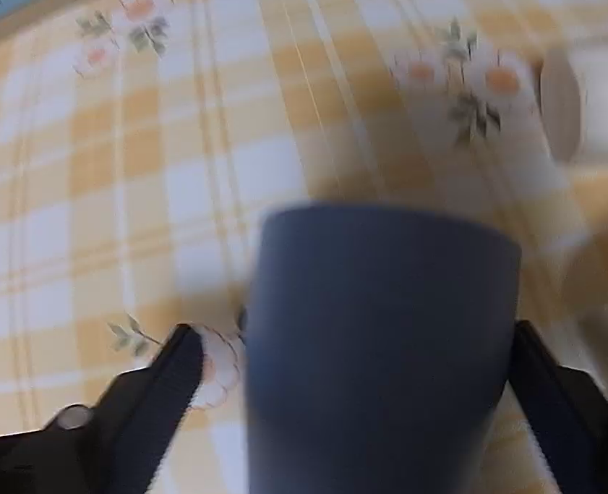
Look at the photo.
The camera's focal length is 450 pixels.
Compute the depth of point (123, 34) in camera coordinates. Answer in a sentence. The distance from the camera to point (123, 34) comes out to 8.2in.
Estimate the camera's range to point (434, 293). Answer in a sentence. The z-distance from the camera to point (434, 293) is 3.2in.
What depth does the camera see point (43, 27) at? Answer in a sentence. Looking through the camera, point (43, 27) is about 8.7in away.
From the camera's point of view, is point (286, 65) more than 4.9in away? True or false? true
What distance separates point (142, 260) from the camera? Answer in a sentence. Point (142, 260) lies at roughly 6.5in from the camera.
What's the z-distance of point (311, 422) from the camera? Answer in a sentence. The camera sees point (311, 422) at a depth of 3.3in.
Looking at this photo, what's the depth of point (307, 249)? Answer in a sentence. The camera is separated from point (307, 249) by 3.5in.
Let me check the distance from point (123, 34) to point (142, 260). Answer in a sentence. distance from point (123, 34) to point (142, 260) is roughly 5.1in
